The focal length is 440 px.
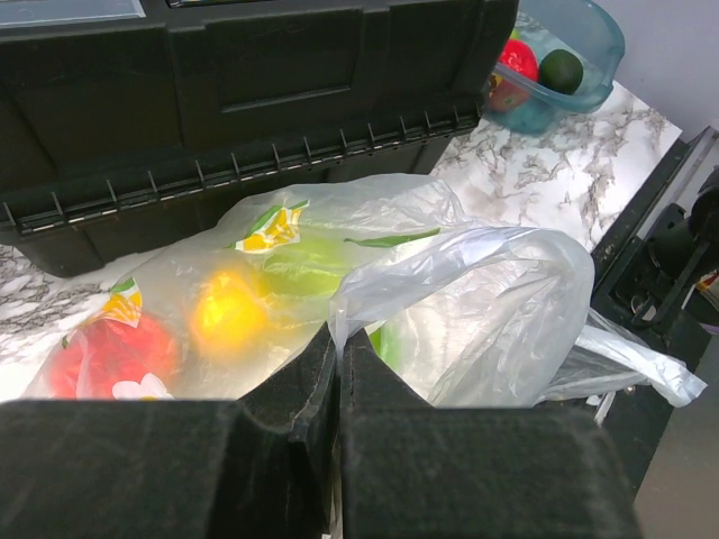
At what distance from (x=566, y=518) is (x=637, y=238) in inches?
23.28

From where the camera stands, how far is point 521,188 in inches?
20.63

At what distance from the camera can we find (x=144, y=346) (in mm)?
276

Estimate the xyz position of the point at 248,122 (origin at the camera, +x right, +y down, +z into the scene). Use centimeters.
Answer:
(-7.6, -10.1, 29.2)

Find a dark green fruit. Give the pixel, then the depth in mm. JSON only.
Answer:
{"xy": [562, 69], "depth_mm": 576}

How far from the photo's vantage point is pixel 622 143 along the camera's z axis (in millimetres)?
611

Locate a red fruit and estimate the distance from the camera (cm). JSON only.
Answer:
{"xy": [106, 348], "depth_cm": 26.8}

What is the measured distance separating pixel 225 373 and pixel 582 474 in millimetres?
316

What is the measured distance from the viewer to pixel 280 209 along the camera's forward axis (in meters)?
0.286

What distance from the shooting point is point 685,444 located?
41.5 centimetres

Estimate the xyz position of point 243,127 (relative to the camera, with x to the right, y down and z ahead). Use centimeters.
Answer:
(-8.0, -9.8, 29.3)

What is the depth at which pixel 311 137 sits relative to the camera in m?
0.326

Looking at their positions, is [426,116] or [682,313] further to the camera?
[682,313]

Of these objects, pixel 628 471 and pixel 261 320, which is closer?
pixel 261 320

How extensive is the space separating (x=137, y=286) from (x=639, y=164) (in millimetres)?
633

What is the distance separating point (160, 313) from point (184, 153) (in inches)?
4.36

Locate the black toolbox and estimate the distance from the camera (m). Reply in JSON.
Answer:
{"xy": [258, 102], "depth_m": 0.285}

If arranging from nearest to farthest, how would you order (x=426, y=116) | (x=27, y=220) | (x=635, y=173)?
(x=27, y=220) → (x=426, y=116) → (x=635, y=173)

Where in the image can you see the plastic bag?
[483, 303]

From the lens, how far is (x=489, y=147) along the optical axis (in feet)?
1.782

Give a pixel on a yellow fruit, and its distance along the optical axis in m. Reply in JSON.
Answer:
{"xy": [229, 314], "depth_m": 0.313}

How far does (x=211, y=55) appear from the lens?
0.245 metres
